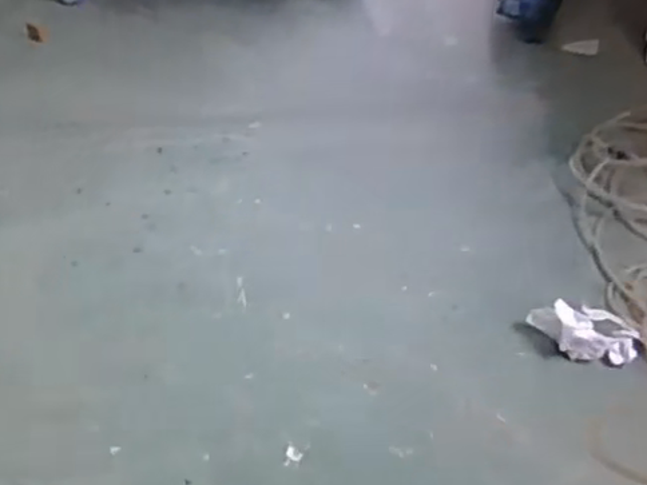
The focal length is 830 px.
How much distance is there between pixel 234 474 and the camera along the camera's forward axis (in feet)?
4.555

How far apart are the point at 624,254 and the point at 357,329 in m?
0.673

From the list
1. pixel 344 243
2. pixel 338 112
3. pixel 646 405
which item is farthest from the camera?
pixel 338 112

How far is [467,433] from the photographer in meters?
1.520

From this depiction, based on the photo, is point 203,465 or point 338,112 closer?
point 203,465

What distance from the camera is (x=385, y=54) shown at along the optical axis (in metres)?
2.577

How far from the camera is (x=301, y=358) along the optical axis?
1.589 meters

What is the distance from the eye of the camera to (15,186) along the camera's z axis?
187.9cm

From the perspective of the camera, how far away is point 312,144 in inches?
83.91

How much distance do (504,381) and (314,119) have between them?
0.942 metres

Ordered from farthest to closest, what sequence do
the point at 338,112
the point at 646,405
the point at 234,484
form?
the point at 338,112 → the point at 646,405 → the point at 234,484

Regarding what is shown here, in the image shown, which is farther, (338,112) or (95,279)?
(338,112)

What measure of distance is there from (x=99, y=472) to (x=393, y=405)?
54.0 cm

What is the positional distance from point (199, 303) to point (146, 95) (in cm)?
87.7

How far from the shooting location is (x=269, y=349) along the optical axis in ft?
5.227

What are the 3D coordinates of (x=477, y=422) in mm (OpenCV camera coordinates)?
(281, 331, 1546)

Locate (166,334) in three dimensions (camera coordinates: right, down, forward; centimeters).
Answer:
(-30.1, 17.7, 156.3)

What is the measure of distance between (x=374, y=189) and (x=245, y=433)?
0.743 m

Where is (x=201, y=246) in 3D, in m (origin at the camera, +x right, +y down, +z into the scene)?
(-0.263, 0.008, 1.763)

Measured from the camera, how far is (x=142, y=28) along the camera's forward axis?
251.1 cm

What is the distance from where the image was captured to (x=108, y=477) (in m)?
1.347

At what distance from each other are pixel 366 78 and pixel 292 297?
99.6 cm
